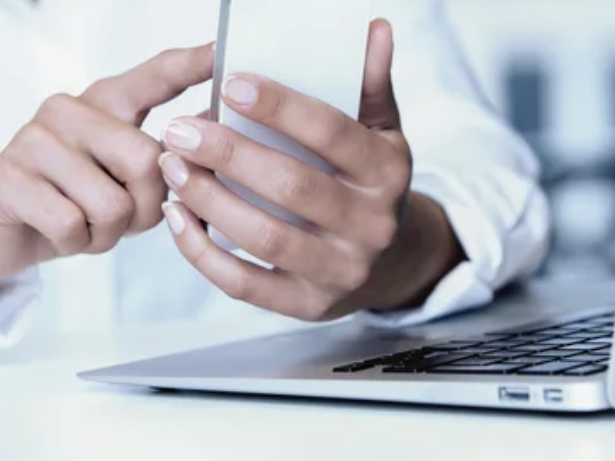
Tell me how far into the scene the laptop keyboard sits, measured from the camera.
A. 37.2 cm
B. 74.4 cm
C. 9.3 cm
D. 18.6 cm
B.
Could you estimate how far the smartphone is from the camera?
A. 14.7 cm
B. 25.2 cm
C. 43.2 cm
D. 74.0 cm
D.
